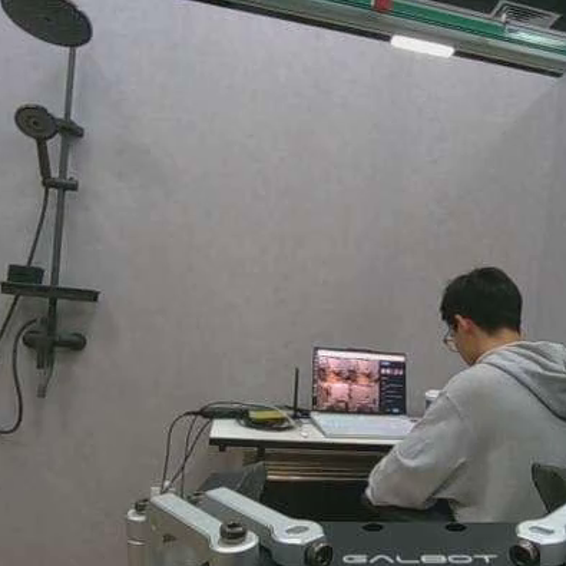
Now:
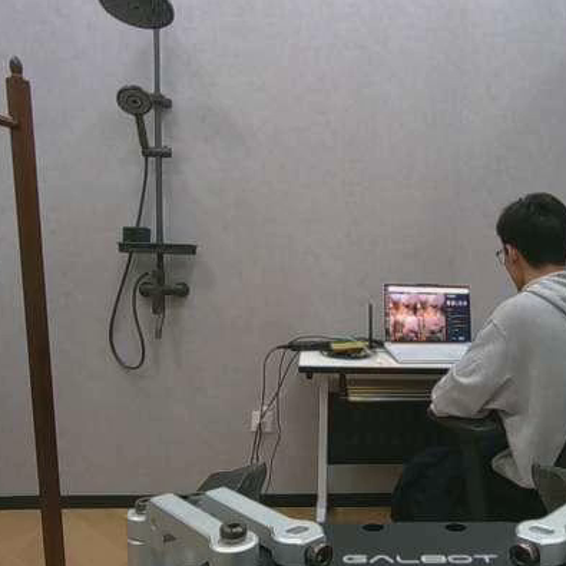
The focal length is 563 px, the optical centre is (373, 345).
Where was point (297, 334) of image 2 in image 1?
[210, 399]
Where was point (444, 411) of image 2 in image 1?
[384, 500]
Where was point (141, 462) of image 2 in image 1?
[4, 548]
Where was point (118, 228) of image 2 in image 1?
[3, 266]
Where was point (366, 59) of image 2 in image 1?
[305, 109]
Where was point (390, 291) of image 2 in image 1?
[319, 355]
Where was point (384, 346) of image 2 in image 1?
[310, 416]
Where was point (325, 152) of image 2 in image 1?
[256, 201]
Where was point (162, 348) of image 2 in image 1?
[46, 409]
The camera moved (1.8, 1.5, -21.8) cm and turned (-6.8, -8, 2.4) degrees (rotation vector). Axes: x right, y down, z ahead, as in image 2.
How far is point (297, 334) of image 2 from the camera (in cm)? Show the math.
Same point in image 1: (210, 399)
Lens distortion: small
Without the rotation = (210, 399) rotated by (6.8, 8, -2.4) degrees = (294, 336)
Disparity in x = 294 - 297 = -3 px, too small to triangulate
Depth ~ 233.5 cm
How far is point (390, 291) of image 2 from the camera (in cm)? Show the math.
Same point in image 1: (319, 355)
Lens distortion: small
Without the rotation = (319, 355) rotated by (6.8, 8, -2.4) degrees = (397, 289)
Disparity in x = 397 - 390 = 7 px, too small to triangulate
Depth ~ 214.9 cm
